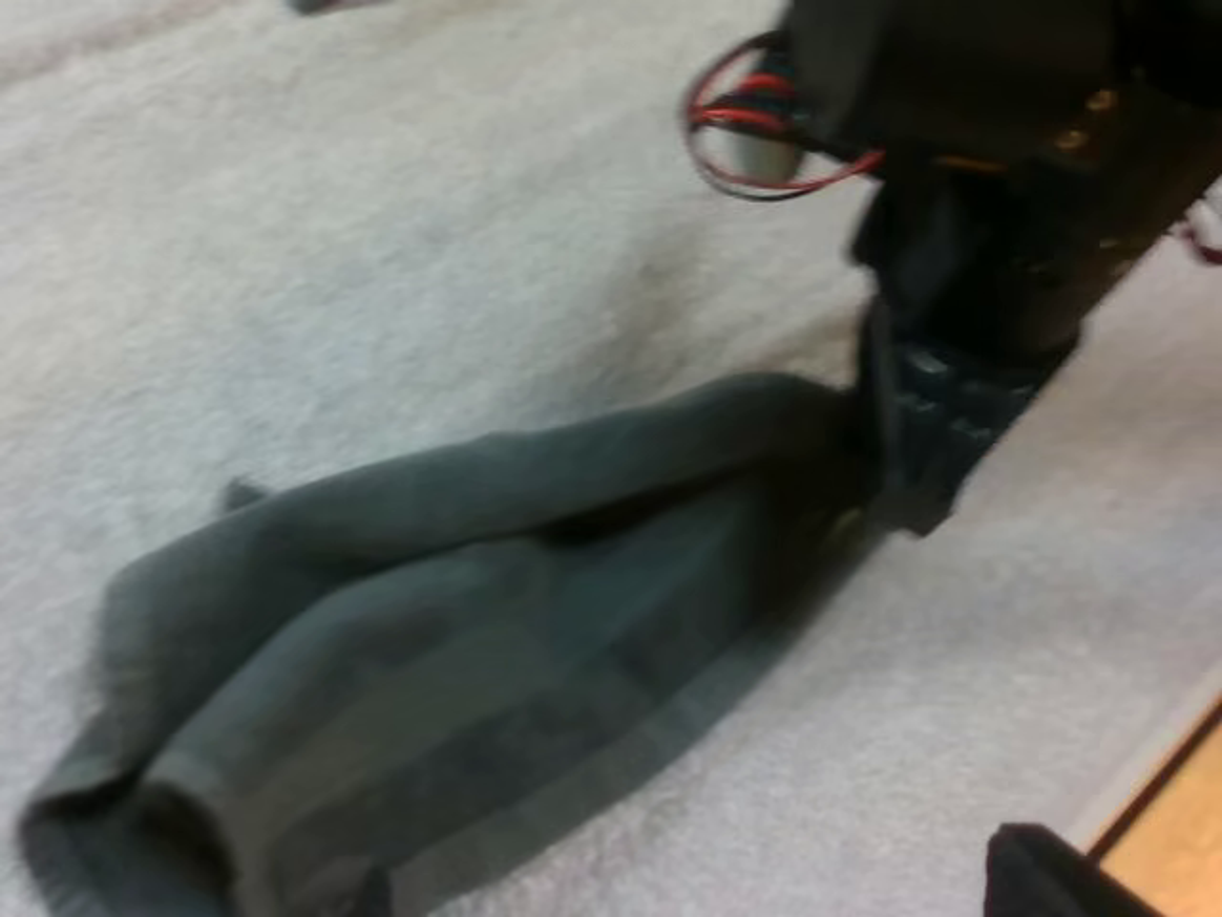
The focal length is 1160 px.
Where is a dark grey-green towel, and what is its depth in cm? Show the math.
Location: (401, 669)
Opposite edges: (53, 773), (794, 591)
Span in pixels = sqrt((794 - 53)^2 + (773 - 591)^2) = 763 px
Actual span: about 21.9 cm
Depth = focal length * actual span / span in pixels = 1160 * 21.9 / 763 = 33.3 cm
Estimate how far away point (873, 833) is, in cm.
34.4
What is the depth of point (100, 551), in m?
0.337
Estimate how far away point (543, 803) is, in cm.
32.9
